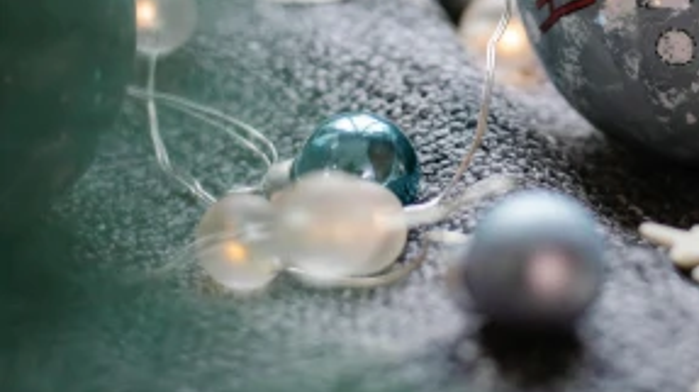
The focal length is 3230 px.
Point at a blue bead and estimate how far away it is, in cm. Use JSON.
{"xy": [534, 261], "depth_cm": 55.5}
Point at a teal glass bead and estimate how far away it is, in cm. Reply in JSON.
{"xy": [364, 152], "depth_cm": 60.9}
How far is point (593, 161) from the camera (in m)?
0.642
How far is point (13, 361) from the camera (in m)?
0.550
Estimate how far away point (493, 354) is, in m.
0.558
